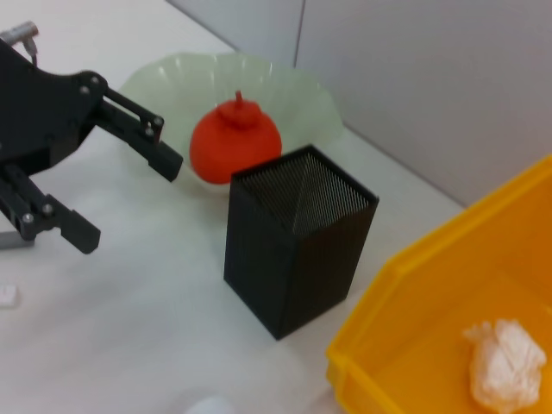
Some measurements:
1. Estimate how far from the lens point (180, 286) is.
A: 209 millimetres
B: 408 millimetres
B
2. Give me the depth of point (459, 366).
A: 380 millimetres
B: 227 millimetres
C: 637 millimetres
A
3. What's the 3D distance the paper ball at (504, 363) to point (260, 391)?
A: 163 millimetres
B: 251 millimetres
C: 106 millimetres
A
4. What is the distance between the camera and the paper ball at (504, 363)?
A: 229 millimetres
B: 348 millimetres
B
